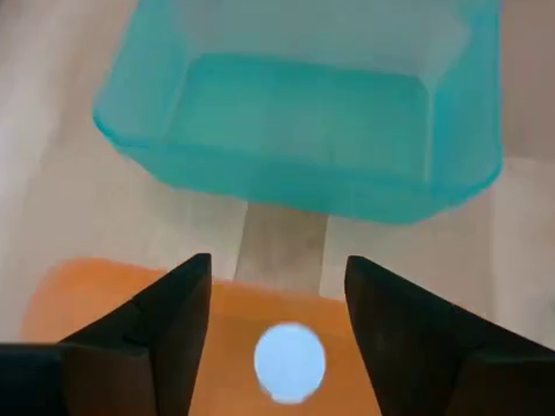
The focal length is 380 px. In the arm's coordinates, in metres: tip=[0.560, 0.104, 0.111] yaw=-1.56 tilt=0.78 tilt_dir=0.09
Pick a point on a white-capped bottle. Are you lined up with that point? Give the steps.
White-capped bottle: at (289, 360)
Where the gripper would land if lowered straight down: (279, 325)
Offset right in the image: about 0.003 m
Offset up in the image: about -0.021 m
Image right, in the arm's axes = (cos(yaw), sin(yaw)) = (cos(-1.56), sin(-1.56)) = (0.011, -1.000)
Image up, in the arm's axes = (-sin(yaw), cos(yaw)) = (1.000, 0.011)
Move = offset right * image right + offset up * image up = 0.003 * (0.011, -1.000) + (-0.021) * (1.000, 0.011) = (-0.021, -0.003) m
New position = tip + move = (0.560, 0.104) + (-0.021, -0.003) = (0.539, 0.101) m
Distance to move = sqrt((-0.021)^2 + (-0.003)^2) = 0.021 m
Lined up (within 0.02 m)? 0.021 >= 0.02, so no
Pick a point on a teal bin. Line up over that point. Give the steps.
Teal bin: at (301, 111)
Where the gripper would land if lowered straight down: (279, 325)
Offset right in the image: about 0.019 m
Offset up in the image: about 0.136 m
Image right, in the arm's axes = (cos(yaw), sin(yaw)) = (cos(-1.56), sin(-1.56)) = (0.011, -1.000)
Image up, in the arm's axes = (-sin(yaw), cos(yaw)) = (1.000, 0.011)
Move = offset right * image right + offset up * image up = 0.019 * (0.011, -1.000) + 0.136 * (1.000, 0.011) = (0.136, -0.018) m
New position = tip + move = (0.560, 0.104) + (0.136, -0.018) = (0.696, 0.086) m
Distance to move = sqrt(0.136^2 + (-0.018)^2) = 0.137 m
Already lined up (within 0.02 m)? 0.137 >= 0.02, so no
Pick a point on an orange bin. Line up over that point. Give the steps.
Orange bin: at (101, 301)
Where the gripper would land if lowered straight down: (279, 325)
Offset right in the image: about -0.080 m
Offset up in the image: about 0.004 m
Image right, in the arm's axes = (cos(yaw), sin(yaw)) = (cos(-1.56), sin(-1.56)) = (0.011, -1.000)
Image up, in the arm's axes = (-sin(yaw), cos(yaw)) = (1.000, 0.011)
Move = offset right * image right + offset up * image up = -0.080 * (0.011, -1.000) + 0.004 * (1.000, 0.011) = (0.003, 0.080) m
New position = tip + move = (0.560, 0.104) + (0.003, 0.080) = (0.563, 0.184) m
Distance to move = sqrt(0.003^2 + 0.080^2) = 0.080 m
Already lined up (within 0.02 m)? 0.080 >= 0.02, so no
